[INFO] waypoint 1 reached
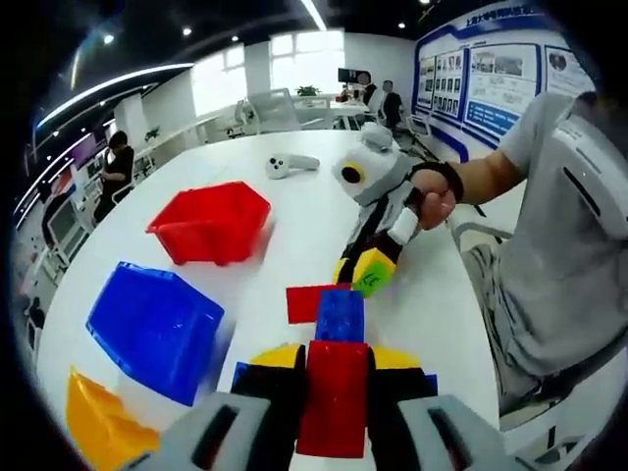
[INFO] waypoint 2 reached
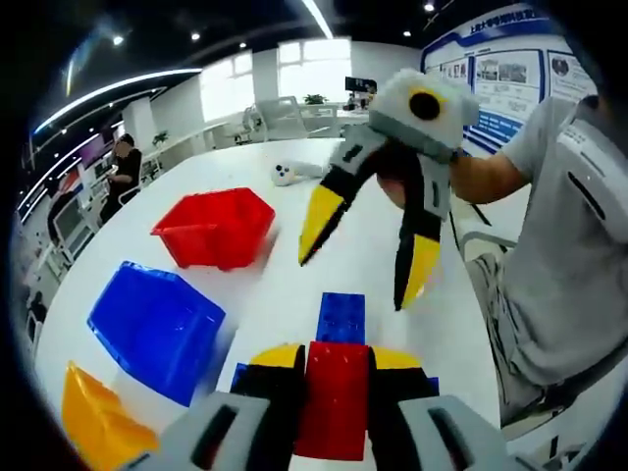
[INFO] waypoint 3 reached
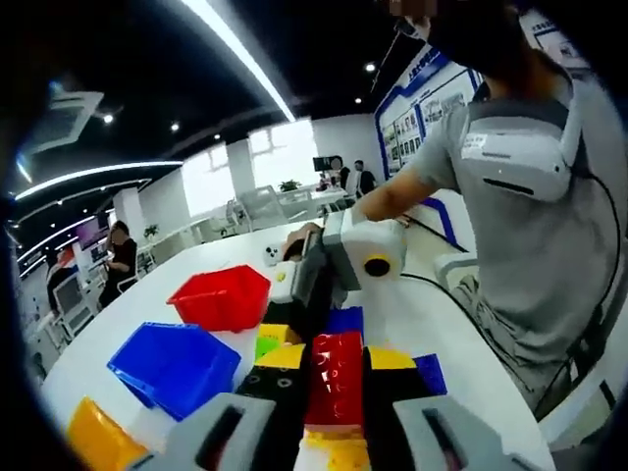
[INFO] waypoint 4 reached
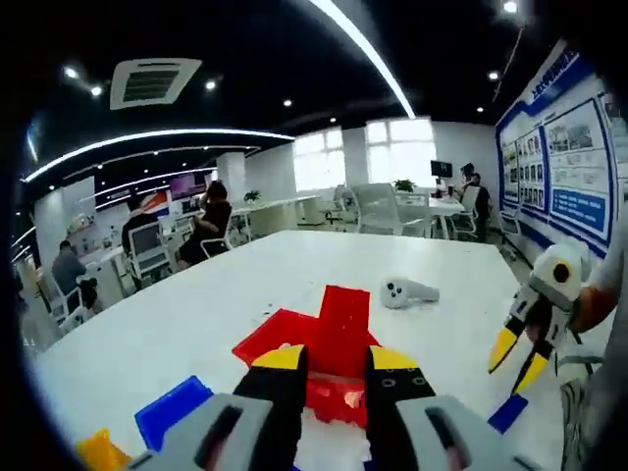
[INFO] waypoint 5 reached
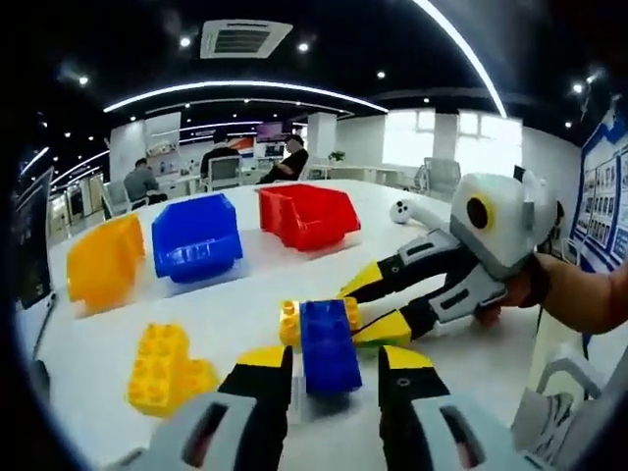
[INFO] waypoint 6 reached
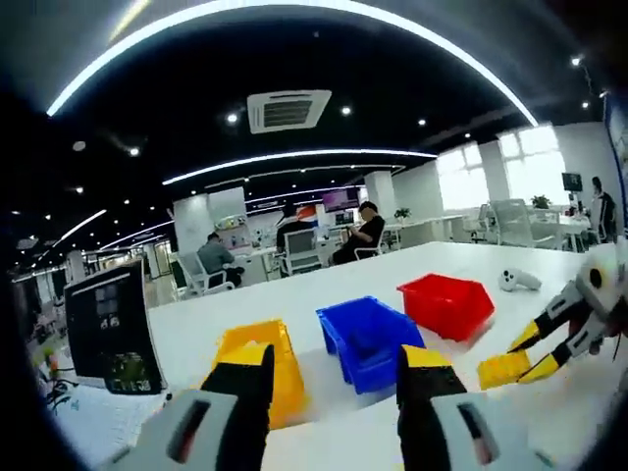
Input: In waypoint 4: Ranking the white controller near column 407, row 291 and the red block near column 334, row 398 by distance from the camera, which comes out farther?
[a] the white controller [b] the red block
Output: a
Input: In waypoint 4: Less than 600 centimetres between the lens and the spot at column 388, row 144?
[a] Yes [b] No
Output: a
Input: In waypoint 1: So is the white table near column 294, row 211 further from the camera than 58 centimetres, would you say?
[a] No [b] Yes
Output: a
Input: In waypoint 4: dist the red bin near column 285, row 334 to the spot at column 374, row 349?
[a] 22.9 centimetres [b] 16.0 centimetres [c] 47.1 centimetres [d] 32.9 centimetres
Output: a
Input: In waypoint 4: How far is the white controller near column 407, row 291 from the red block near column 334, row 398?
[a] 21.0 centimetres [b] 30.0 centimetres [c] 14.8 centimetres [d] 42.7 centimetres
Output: b
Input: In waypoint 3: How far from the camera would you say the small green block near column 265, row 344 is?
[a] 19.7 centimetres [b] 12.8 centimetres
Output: b
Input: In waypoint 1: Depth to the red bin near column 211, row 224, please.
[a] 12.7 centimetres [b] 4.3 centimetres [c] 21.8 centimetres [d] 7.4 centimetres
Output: c
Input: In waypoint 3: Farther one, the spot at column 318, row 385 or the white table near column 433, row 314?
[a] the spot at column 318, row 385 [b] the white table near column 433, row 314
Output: b
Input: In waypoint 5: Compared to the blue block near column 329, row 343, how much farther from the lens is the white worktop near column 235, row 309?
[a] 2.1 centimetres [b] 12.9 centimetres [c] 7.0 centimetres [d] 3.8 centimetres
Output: c
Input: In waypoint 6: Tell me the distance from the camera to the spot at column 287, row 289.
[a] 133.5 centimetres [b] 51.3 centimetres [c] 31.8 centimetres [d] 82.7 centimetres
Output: d
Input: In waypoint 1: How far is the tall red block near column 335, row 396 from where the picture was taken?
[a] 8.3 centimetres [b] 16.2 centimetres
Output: a
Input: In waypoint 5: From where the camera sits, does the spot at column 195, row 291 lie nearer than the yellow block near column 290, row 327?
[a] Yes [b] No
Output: b
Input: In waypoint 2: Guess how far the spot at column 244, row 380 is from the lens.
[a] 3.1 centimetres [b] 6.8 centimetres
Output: b
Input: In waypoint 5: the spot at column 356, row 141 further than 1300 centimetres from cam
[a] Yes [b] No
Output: b
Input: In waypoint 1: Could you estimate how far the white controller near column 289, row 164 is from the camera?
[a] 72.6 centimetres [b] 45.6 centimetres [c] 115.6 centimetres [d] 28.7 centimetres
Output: b
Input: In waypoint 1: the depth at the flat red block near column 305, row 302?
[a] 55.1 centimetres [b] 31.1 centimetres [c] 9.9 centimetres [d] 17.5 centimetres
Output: d
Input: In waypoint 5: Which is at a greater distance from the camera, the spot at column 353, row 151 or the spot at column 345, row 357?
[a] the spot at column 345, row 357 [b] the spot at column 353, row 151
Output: b
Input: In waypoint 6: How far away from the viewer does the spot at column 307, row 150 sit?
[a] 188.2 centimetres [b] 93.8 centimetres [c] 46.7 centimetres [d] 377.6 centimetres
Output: d
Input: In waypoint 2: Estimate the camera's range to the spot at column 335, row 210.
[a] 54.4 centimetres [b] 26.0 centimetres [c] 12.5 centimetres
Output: c
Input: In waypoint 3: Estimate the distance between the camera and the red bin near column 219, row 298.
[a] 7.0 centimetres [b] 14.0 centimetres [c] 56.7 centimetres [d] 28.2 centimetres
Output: d
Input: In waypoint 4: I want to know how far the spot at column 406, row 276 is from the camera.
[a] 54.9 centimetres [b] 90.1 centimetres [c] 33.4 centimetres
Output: a
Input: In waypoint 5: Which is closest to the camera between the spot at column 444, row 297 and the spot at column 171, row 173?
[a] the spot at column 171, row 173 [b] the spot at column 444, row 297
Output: b
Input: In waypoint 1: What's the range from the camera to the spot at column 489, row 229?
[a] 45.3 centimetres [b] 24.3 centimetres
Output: a
